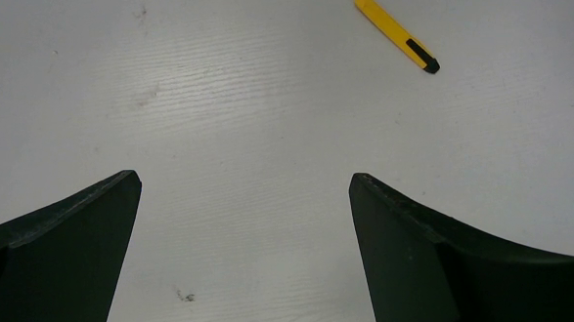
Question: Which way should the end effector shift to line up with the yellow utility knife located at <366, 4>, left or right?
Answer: Right

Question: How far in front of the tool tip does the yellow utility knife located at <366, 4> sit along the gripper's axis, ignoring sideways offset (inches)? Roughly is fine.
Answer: 9 in

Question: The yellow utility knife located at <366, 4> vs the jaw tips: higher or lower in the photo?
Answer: Higher

